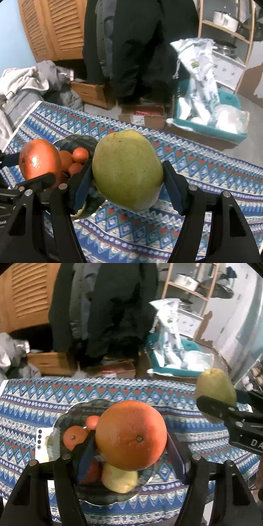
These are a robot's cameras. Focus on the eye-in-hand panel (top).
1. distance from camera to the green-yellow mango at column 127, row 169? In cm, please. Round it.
The camera is 9 centimeters from the green-yellow mango at column 127, row 169.
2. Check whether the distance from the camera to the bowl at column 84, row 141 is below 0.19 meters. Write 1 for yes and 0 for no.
0
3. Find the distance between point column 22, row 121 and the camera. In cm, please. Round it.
42 centimeters or so.
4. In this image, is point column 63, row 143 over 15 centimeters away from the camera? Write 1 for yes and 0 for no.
1
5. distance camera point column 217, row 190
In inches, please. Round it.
Estimated at 10 inches.
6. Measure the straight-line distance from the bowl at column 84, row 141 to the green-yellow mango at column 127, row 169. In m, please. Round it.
About 0.29 meters apart.
